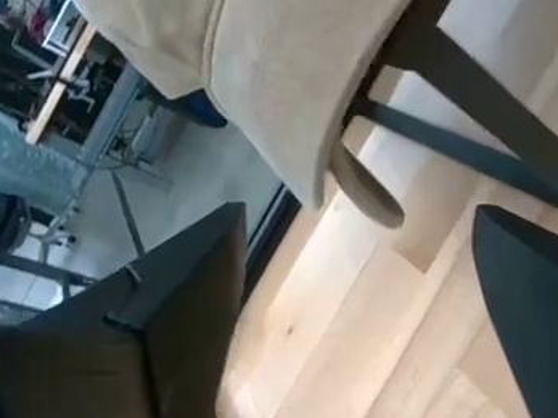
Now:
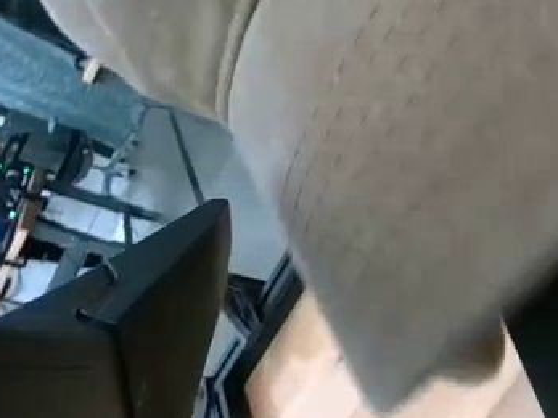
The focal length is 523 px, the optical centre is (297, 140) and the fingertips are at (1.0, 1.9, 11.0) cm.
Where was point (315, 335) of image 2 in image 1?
[269, 314]
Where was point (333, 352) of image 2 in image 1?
[284, 326]
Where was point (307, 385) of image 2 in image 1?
[260, 363]
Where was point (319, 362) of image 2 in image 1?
[270, 340]
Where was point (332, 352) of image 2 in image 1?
[283, 327]
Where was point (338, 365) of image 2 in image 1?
[288, 337]
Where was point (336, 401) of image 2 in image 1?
[283, 374]
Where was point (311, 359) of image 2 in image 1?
[264, 339]
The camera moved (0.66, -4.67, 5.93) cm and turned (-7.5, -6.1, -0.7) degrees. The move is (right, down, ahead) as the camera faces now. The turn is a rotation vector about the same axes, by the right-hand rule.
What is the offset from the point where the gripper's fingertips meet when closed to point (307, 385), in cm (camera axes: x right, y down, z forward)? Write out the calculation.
Match in image 1: (260, 363)
Lens distortion: small
Corrected for the turn = (260, 363) rotated by (7.5, 6.1, 0.7) degrees = (314, 285)
Parallax in y = 285 - 385 = -100 px
Pixels from centre = 285 - 140 = 145 px
Depth = (focal length * move down - pixels from centre * move ahead) / parallax = (523 * (-4.67) - 145 * 5.93) / (-100) = (-2442.41 - 859.85) / (-100) = -3302.26 / (-100) = 33.0 cm
Right of the camera: about 0.7 cm
Down from the camera: about 15.6 cm
From the fingertips = (right, down, depth) - fingertips = (0.7, 15.6, 33.0) - (1.0, 1.9, 11.0) = (-0.3, 13.7, 22.0) cm
Would the fingertips close on that exact spot? no
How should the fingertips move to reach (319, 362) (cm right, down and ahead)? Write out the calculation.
Match in image 1: (270, 340)
Lens distortion: small
Corrected for the turn = (270, 340) rotated by (7.5, 6.1, 0.7) degrees = (324, 265)
Parallax in y = 265 - 362 = -97 px
Pixels from centre = 265 - 140 = 125 px
Depth = (focal length * move down - pixels from centre * move ahead) / parallax = (523 * (-4.67) - 125 * 5.93) / (-97) = (-2442.41 - 741.25) / (-97) = -3183.66 / (-97) = 32.8 cm
Right of the camera = (x - centre x) * depth / focal length = (319 - 297) * 32.8 / 523 = 1.4 cm
Down from the camera = (y - centre y) * depth / focal length = (362 - 140) * 32.8 / 523 = 13.9 cm
From the fingertips = (right, down, depth) - fingertips = (1.4, 13.9, 32.8) - (1.0, 1.9, 11.0) = (0.4, 12.0, 21.8) cm
Would the fingertips close on that exact spot? no
